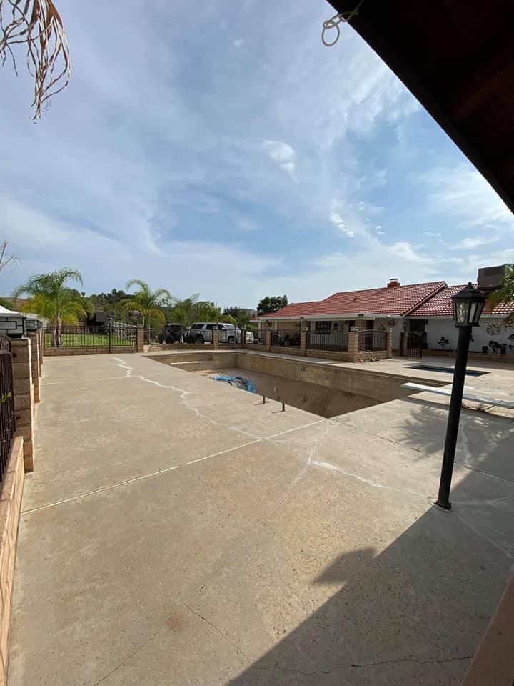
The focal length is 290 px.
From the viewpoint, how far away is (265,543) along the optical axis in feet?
6.99

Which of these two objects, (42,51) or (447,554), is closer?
(42,51)

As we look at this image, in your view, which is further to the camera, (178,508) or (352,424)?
(352,424)

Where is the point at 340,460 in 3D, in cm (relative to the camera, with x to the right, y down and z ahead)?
(99, 138, 343)

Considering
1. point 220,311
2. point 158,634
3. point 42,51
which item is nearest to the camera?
point 42,51

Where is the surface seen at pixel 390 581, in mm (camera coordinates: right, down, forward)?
(840, 1503, 1840)

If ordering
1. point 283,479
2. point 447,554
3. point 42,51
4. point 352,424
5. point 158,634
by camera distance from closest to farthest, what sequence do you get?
point 42,51
point 158,634
point 447,554
point 283,479
point 352,424

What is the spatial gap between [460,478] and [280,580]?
2451 millimetres

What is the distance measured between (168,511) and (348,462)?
6.62 feet

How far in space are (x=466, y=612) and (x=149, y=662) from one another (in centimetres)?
171

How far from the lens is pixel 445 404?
599 centimetres

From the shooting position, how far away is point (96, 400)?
228 inches

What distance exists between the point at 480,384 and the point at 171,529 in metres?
9.12

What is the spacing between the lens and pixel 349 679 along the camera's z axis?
132 centimetres

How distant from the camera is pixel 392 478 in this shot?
3.10m

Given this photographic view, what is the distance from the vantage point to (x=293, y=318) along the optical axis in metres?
21.8

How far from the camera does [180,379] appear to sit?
8156 mm

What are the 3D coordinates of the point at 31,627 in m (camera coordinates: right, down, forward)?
(-1.17, 1.48, 1.52)

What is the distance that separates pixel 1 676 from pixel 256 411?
13.9ft

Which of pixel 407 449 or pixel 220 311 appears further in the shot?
pixel 220 311

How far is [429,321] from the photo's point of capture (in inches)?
663

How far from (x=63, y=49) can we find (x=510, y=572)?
12.3 feet

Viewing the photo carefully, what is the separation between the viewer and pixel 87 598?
1686mm
